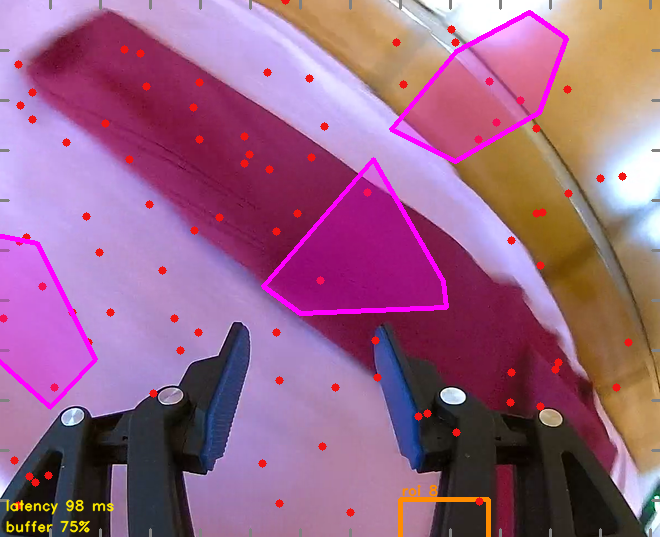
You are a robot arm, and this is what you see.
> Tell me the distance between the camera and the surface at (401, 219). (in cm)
25.7 cm
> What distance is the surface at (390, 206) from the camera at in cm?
25.7 cm
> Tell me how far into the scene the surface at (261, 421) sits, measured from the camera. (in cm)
14.0 cm
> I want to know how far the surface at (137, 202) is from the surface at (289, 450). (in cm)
14.1 cm
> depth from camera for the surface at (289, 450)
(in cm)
14.1 cm
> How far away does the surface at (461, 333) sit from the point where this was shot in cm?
24.2 cm
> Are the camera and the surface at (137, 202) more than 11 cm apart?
yes
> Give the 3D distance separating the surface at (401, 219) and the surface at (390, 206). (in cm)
1.4 cm
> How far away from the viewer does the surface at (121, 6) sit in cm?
19.6 cm
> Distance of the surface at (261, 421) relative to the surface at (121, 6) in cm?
34.6 cm
